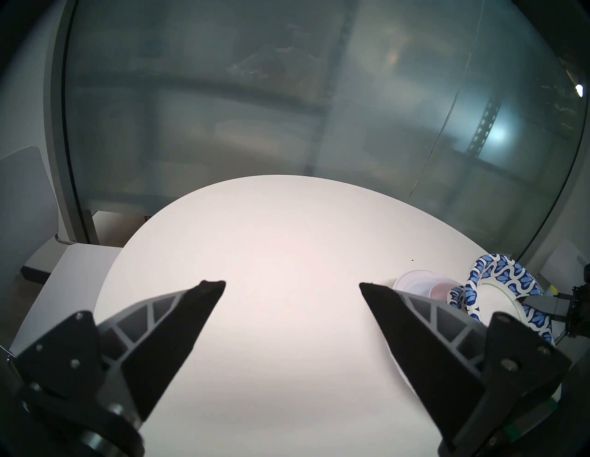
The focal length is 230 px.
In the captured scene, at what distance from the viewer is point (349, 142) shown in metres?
0.79

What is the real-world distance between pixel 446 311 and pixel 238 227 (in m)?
0.39

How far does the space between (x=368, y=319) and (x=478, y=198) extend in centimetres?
111.1

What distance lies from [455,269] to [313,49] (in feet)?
2.34

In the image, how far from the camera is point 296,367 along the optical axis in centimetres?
23.4

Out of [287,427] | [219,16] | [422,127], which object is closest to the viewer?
[287,427]

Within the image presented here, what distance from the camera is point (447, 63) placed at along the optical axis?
649 millimetres

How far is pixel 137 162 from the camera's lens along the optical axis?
0.73m

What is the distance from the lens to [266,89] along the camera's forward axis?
0.66 m

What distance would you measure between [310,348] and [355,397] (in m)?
0.07

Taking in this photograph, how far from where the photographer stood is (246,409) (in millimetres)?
192

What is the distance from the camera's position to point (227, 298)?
0.961 feet

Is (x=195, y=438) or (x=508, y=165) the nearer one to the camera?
(x=195, y=438)

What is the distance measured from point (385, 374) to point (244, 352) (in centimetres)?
17.0

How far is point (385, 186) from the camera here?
3.006 feet

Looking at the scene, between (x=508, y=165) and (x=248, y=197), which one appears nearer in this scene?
(x=248, y=197)

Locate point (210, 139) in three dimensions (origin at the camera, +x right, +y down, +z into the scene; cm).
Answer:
(-28.2, -29.4, 72.8)

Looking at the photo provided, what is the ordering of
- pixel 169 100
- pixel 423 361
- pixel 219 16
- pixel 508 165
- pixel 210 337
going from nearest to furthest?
pixel 423 361 → pixel 210 337 → pixel 219 16 → pixel 169 100 → pixel 508 165

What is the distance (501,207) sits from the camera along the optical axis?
1.08 meters

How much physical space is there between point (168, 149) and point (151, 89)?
0.649ft

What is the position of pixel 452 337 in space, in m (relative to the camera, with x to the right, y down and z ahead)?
(0.053, 0.037, 0.067)

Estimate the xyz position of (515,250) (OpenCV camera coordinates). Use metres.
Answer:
(1.573, 0.164, 1.331)
